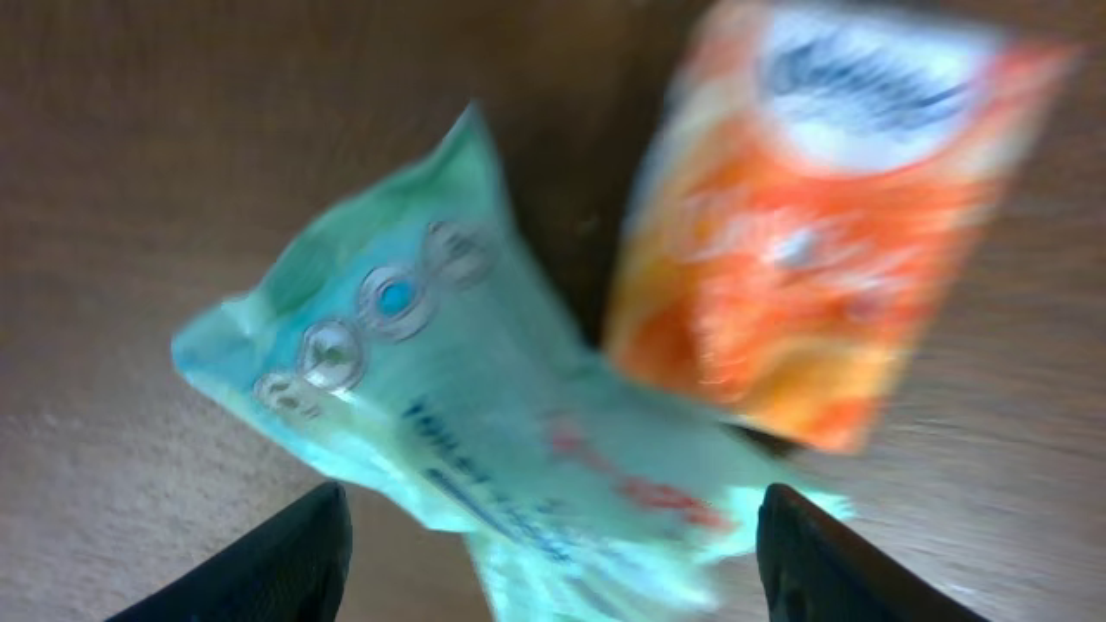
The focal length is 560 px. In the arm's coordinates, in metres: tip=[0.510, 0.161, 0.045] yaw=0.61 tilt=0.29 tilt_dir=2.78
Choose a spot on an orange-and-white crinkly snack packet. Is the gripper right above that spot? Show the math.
Orange-and-white crinkly snack packet: pixel (842, 139)
Where the gripper would land: (567, 450)
Offset right in the picture ≈ 0.048 m
Offset up in the picture ≈ 0.063 m
Picture right, in the arm's axes = (cos(yaw), sin(yaw)) = (cos(0.61), sin(0.61)) = (0.820, 0.573)
Picture up, in the arm's axes = (-sin(yaw), cos(yaw)) = (-0.573, 0.820)
Move = offset right × picture right + offset up × picture up = 0.048 × (0.820, 0.573) + 0.063 × (-0.573, 0.820) = (0.003, 0.079) m
Goal = tip + move = (0.510, 0.161) + (0.003, 0.079) = (0.513, 0.240) m
Length of the move = √(0.003² + 0.079²) = 0.079 m
Lined up (within 0.02 m)? 0.079 ≥ 0.02, so no
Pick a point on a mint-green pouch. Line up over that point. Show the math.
Mint-green pouch: pixel (401, 360)
Where the gripper would land: (567, 450)
Offset right in the picture ≈ -0.032 m
Offset up in the picture ≈ 0.020 m
Picture right, in the arm's axes = (cos(yaw), sin(yaw)) = (cos(0.61), sin(0.61)) = (0.820, 0.573)
Picture up, in the arm's axes = (-sin(yaw), cos(yaw)) = (-0.573, 0.820)
Move = offset right × picture right + offset up × picture up = -0.032 × (0.820, 0.573) + 0.020 × (-0.573, 0.820) = (-0.038, -0.002) m
Goal = tip + move = (0.510, 0.161) + (-0.038, -0.002) = (0.472, 0.159) m
Length of the move = √((-0.038)² + (-0.002)²) = 0.038 m
Lined up already (within 0.02 m)? 0.038 ≥ 0.02, so no
